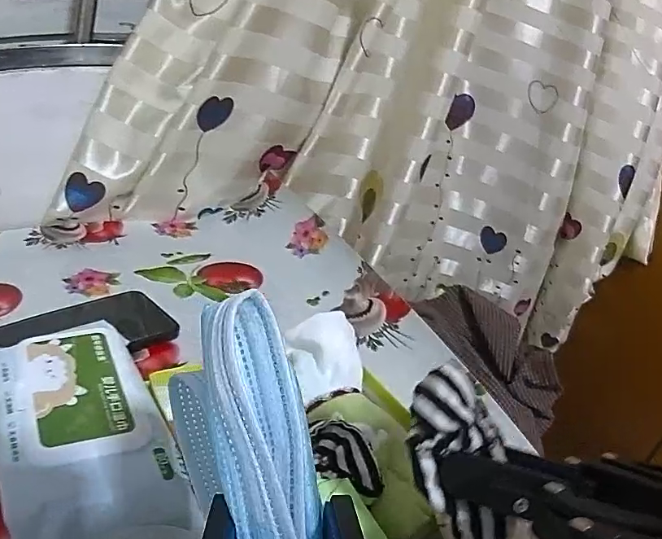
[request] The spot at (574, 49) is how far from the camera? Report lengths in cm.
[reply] Approx. 64.8 cm.
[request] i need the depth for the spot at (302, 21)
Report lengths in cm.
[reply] Approx. 49.9 cm.
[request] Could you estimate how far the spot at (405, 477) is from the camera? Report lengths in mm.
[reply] Approx. 270 mm.
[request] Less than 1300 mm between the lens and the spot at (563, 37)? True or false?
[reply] True.
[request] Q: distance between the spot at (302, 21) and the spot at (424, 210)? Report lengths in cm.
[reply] Approx. 39.7 cm.
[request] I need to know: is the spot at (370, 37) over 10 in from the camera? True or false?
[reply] True.
